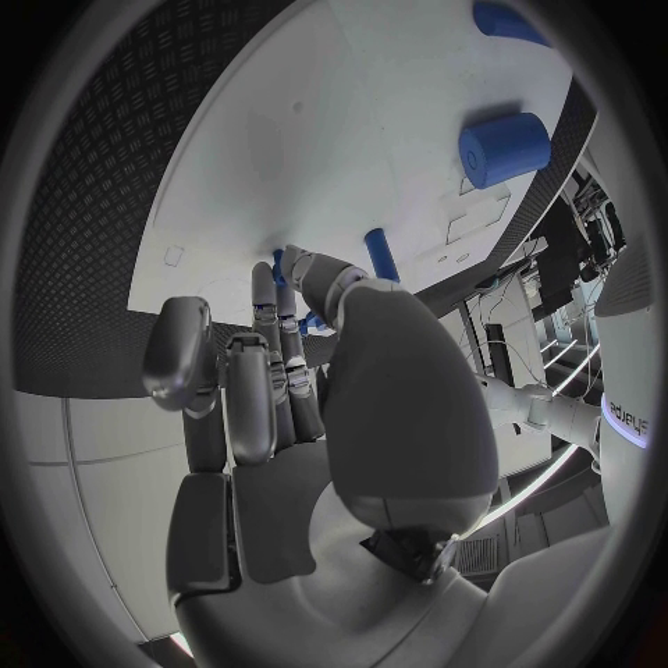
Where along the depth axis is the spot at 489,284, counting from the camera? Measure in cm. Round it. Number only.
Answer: 52
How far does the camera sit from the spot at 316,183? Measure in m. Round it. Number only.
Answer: 0.10
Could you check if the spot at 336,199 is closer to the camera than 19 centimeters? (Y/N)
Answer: Y
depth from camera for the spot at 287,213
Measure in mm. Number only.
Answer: 109
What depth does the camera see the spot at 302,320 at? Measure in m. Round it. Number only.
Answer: 0.29
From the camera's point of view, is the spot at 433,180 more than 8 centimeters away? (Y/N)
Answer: Y
